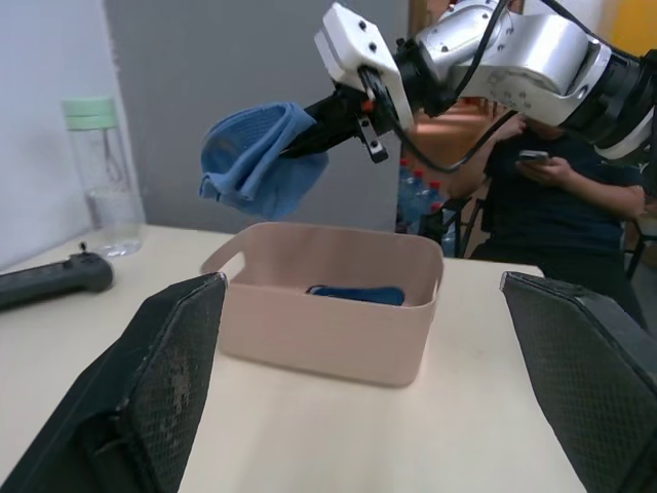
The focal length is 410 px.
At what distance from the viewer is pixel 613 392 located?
0.06 m

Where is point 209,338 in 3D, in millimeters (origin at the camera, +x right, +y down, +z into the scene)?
(-25, 20, 88)

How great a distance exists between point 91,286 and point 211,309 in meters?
0.54

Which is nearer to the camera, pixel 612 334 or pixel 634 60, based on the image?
pixel 612 334

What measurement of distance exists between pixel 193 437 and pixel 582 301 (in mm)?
76

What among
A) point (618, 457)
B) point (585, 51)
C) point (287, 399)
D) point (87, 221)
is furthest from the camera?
point (87, 221)

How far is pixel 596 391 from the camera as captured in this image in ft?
0.23

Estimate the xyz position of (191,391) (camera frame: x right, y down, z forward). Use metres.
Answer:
(-0.025, 0.027, 0.076)

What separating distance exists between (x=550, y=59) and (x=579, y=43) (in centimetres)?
2.3

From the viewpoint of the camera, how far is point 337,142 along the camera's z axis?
0.34 metres

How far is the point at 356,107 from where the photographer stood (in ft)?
0.99

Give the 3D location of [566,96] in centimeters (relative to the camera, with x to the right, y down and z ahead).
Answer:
(18.0, -11.3, 30.1)

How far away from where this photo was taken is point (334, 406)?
360mm

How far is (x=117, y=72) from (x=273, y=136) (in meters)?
0.64

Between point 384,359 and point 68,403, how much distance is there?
325 mm

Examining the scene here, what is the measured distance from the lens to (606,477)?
6.6 centimetres

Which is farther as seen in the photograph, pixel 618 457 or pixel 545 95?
pixel 545 95

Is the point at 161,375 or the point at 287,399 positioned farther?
the point at 287,399

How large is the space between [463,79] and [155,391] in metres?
0.32

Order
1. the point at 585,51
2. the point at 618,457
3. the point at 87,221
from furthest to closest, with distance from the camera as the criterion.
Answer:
the point at 87,221 → the point at 585,51 → the point at 618,457

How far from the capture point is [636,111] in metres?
0.30

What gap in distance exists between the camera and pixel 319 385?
0.38 meters

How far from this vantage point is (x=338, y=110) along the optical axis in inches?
12.37
